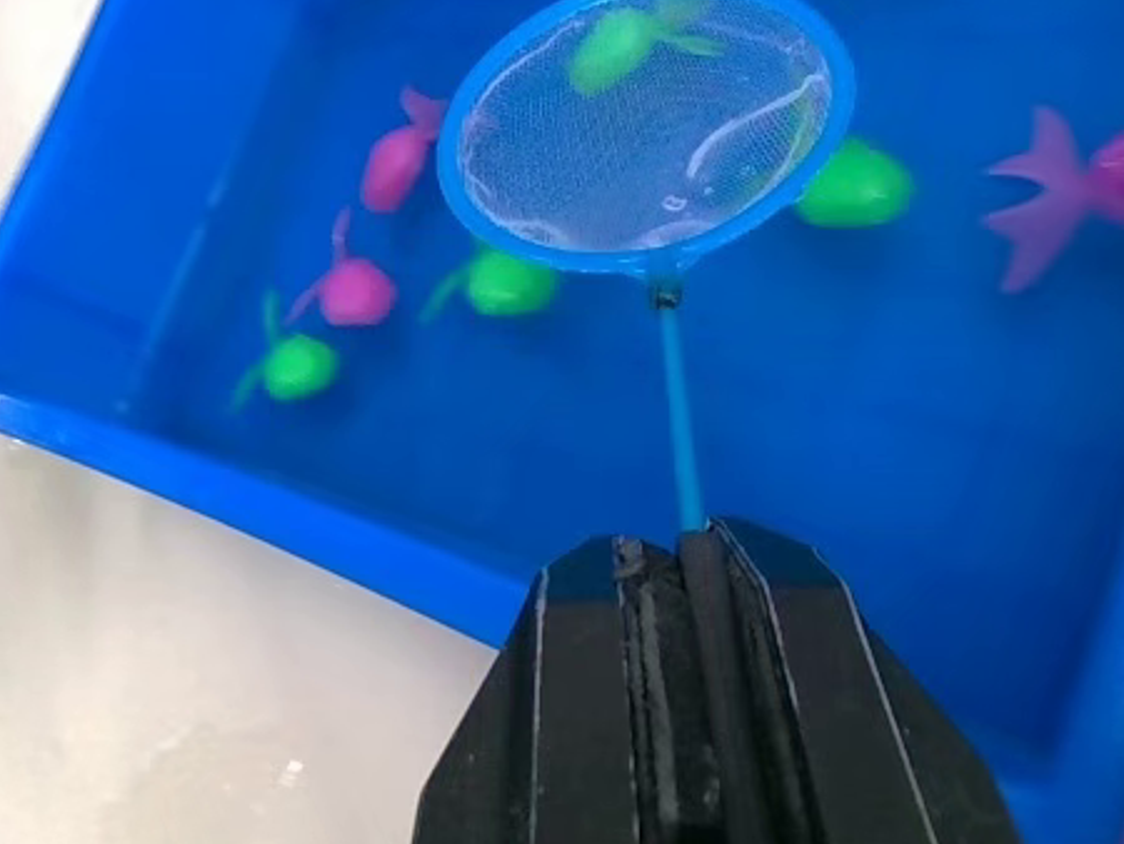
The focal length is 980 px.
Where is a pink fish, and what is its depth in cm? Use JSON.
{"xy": [393, 171], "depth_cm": 26.5}
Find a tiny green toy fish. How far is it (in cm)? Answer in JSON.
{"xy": [860, 191], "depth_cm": 18.7}
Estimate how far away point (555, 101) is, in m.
0.186
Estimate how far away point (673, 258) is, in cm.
16.9
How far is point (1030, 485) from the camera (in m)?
0.169
